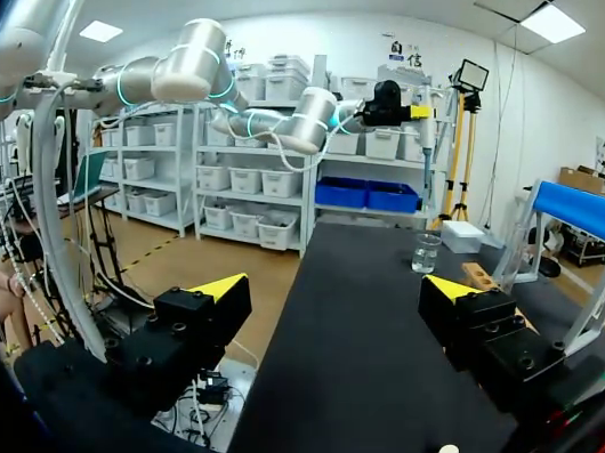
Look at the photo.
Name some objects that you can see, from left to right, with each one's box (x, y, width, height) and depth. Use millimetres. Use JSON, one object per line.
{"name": "white box", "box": [123, 157, 32, 23], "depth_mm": 2232}
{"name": "white box", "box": [124, 126, 30, 20], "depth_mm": 2120}
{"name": "white box", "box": [144, 192, 33, 25], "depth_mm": 2239}
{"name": "white box", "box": [154, 123, 22, 23], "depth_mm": 1999}
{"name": "white metal shelf", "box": [195, 188, 107, 19], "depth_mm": 2061}
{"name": "white box", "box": [197, 165, 34, 26], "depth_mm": 2068}
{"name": "white box", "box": [203, 203, 30, 27], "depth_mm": 2207}
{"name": "white box", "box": [205, 121, 29, 25], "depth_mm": 2062}
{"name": "white box", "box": [228, 207, 31, 31], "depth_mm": 2113}
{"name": "white box", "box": [229, 168, 32, 26], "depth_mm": 2070}
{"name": "white plastic bin", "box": [258, 211, 41, 40], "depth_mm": 1945}
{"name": "white box", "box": [261, 170, 40, 27], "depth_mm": 2040}
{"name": "white box", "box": [266, 73, 41, 29], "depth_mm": 1873}
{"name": "blue plastic bin", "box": [315, 177, 53, 31], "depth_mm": 1956}
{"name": "white box", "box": [328, 130, 32, 25], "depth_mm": 1892}
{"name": "white box", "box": [340, 76, 37, 24], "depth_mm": 1822}
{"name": "white box", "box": [365, 129, 36, 31], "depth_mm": 1835}
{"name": "blue plastic bin", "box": [368, 181, 51, 32], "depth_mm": 1918}
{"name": "white box", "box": [442, 221, 42, 32], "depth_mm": 646}

